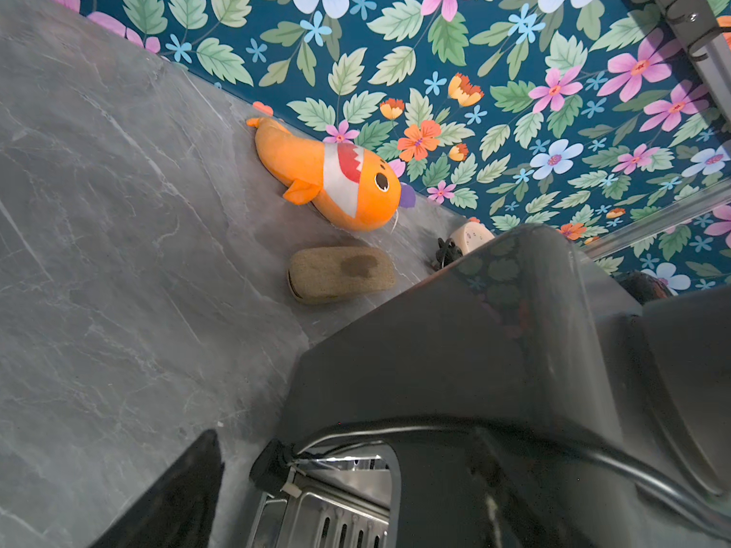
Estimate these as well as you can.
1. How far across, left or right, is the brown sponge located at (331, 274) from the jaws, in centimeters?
left: 2.2
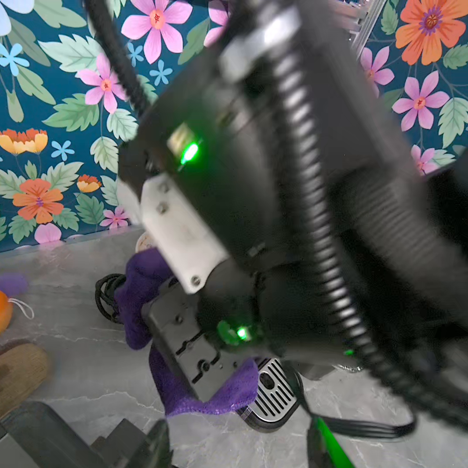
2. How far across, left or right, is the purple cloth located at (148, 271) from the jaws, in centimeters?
left: 7.5
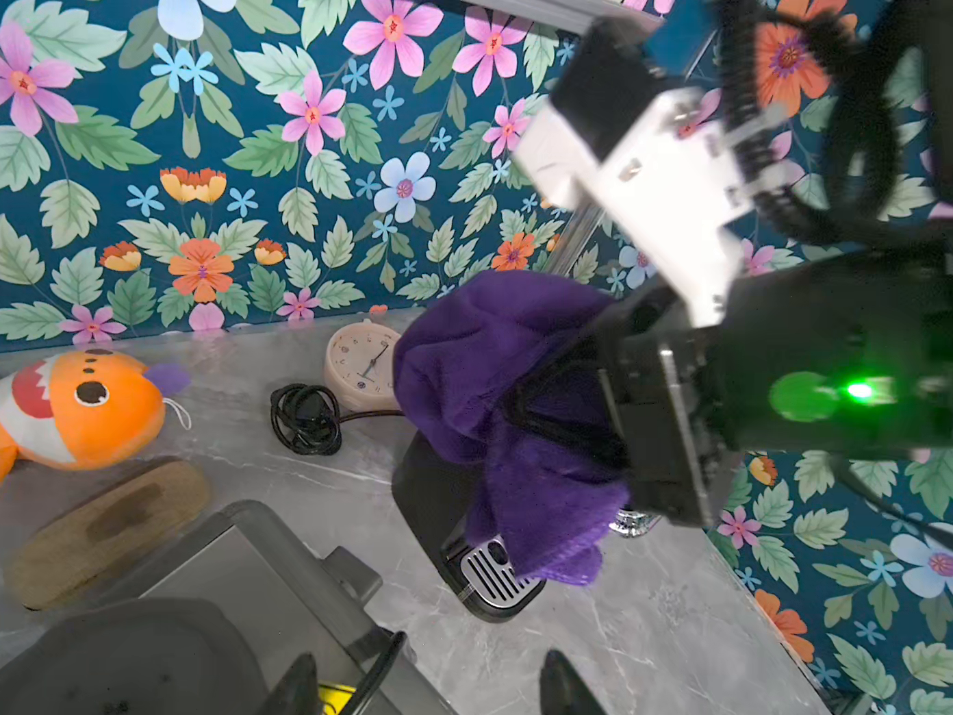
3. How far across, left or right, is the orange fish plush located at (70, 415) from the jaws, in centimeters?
left: 30.9
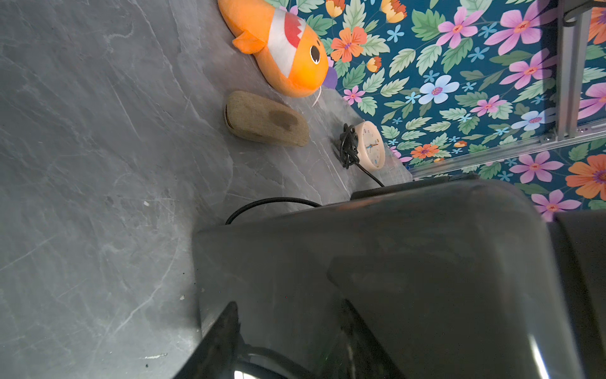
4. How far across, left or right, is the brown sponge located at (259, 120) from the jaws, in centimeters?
left: 4.9
